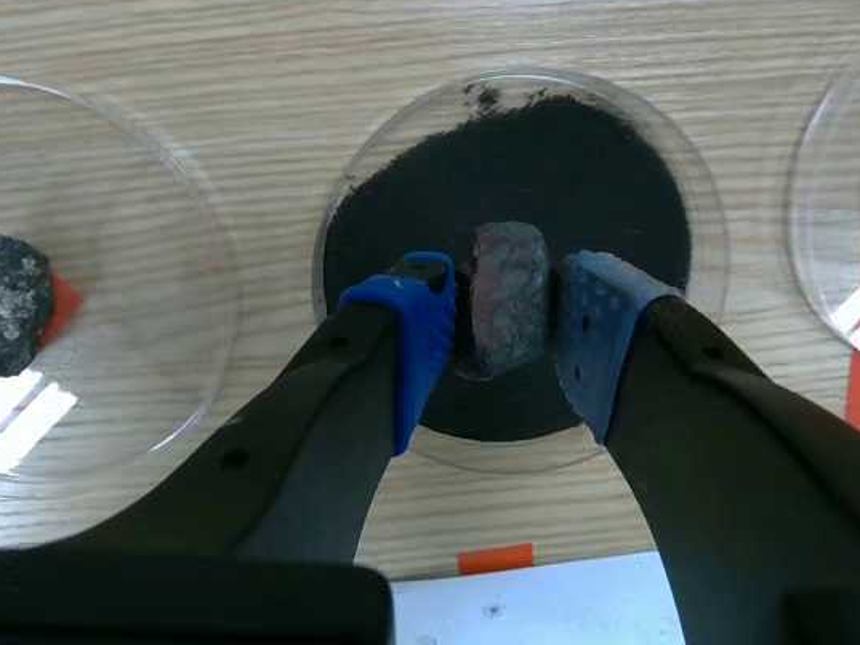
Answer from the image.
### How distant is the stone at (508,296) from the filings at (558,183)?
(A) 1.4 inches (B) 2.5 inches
A

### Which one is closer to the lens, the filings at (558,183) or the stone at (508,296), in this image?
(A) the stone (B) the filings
A

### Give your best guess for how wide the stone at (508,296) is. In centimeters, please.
1.7 centimeters.

